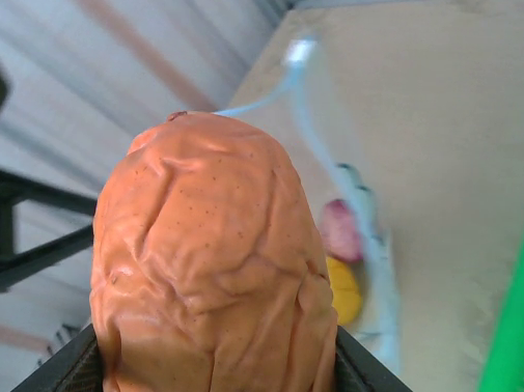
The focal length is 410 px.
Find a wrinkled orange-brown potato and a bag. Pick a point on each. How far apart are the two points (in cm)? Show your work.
Wrinkled orange-brown potato: at (214, 294), depth ≈ 7.5 cm
Bag: at (369, 255), depth ≈ 42.2 cm
Difference across the image ≈ 16.7 cm
Depth difference = 42.2 - 7.5 = 34.7 cm
Total distance = √(difference across the image² + depth difference²) = √(16.7² + 34.7²) = 38.5 cm
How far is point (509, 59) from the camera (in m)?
0.425
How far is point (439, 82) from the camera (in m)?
0.466
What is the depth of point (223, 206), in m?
0.077
